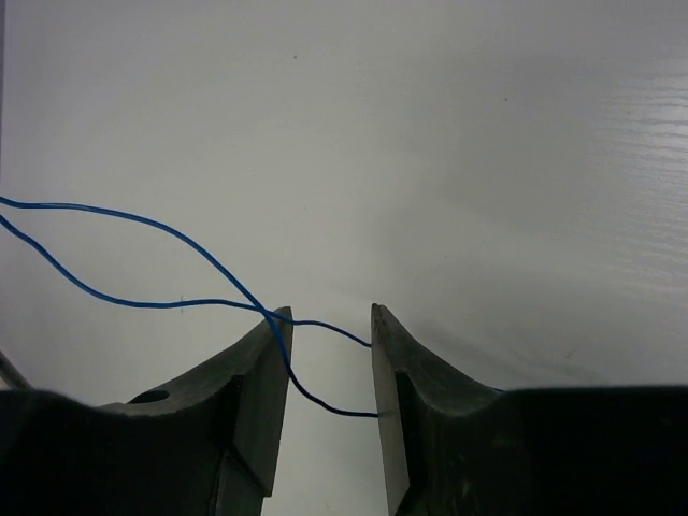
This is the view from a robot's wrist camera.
Judging by eye, the surface at (245,112) is 0.257 metres from the camera.
The distance separating the surface at (245,112) and the surface at (72,303) is roughly 0.299 metres.
The range from the camera to the surface at (543,377) is 0.160 metres.
